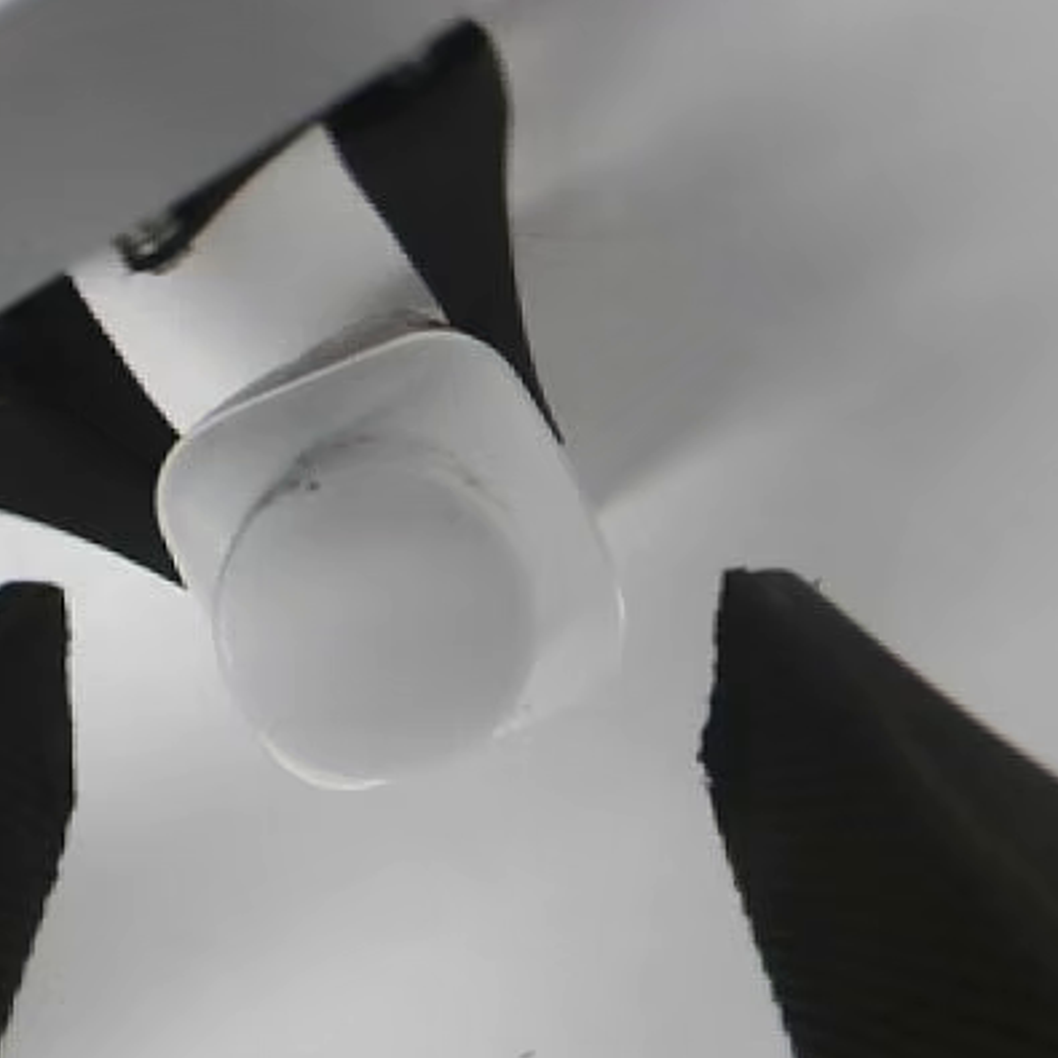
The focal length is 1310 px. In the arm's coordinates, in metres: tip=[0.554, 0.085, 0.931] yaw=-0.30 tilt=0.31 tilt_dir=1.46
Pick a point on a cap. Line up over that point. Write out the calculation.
Cap: pixel (368, 622)
Going straight down, the gripper lands at: (412, 573)
Error right in the image: about -0.006 m
Error up in the image: about -0.006 m
Image right, in the arm's axes = (cos(yaw), sin(yaw)) = (cos(-0.30), sin(-0.30)) = (0.955, -0.296)
Image up, in the arm's axes = (-sin(yaw), cos(yaw)) = (0.296, 0.955)
Move = error right * image right + error up * image up = -0.006 * (0.955, -0.296) + (-0.006) * (0.296, 0.955) = (-0.008, -0.004) m
New position = tip + move = (0.554, 0.085) + (-0.008, -0.004) = (0.546, 0.081) m
Distance to move = sqrt((-0.008)^2 + (-0.004)^2) = 0.009 m
Lined up already (within 0.02 m)? 0.009 < 0.02, so yes
